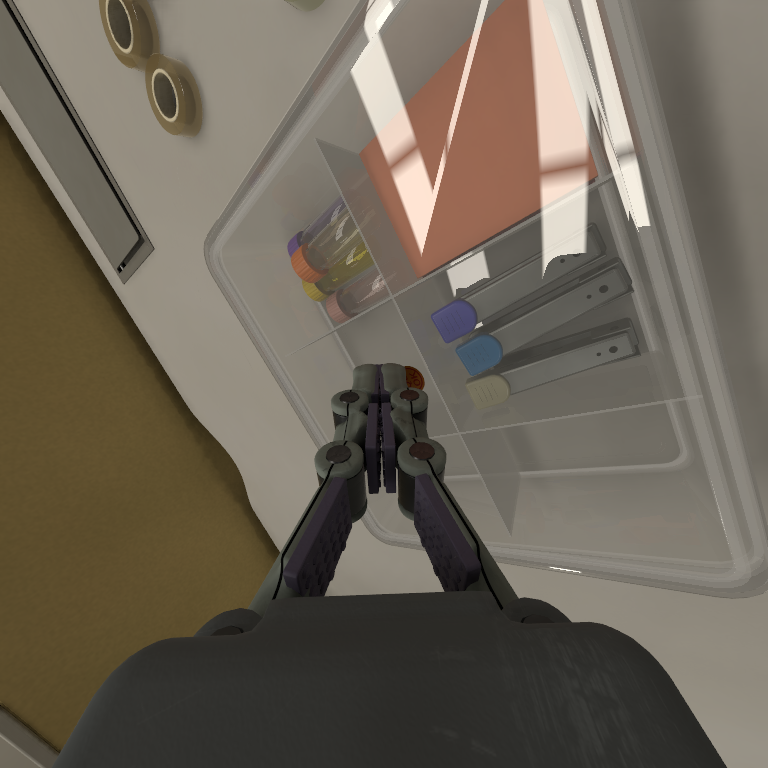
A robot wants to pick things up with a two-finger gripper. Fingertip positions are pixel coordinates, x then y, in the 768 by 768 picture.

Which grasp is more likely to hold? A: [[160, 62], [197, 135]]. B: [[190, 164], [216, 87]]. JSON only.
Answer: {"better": "A", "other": "misses"}

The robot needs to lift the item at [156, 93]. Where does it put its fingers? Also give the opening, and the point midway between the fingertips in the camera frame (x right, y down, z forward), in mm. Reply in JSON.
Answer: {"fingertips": [[172, 51], [186, 142]], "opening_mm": 51, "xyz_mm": [-151, -211, 227]}

